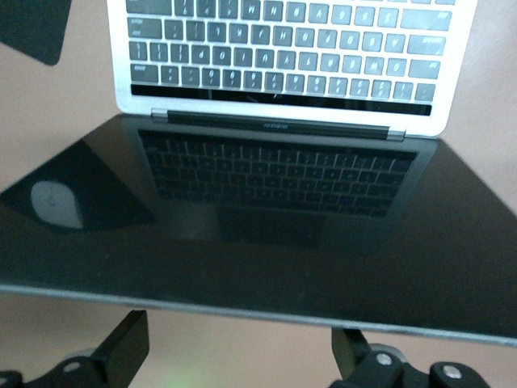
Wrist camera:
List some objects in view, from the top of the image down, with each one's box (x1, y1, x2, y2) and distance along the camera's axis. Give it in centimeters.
black mouse pad: [0, 0, 71, 65]; 28.2 cm
silver laptop: [107, 0, 477, 139]; 26.7 cm

